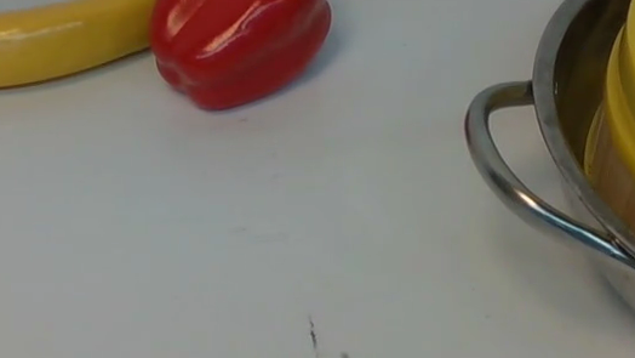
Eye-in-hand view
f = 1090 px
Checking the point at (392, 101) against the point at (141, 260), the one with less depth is the point at (141, 260).
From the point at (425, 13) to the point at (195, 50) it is 5.8 inches.
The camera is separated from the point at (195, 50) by 19.5 inches.
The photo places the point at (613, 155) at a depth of 15.5 inches.
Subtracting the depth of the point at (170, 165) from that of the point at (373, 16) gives 3.5 inches.
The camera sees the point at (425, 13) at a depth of 23.1 inches.
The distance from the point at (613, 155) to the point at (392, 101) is 6.2 inches.
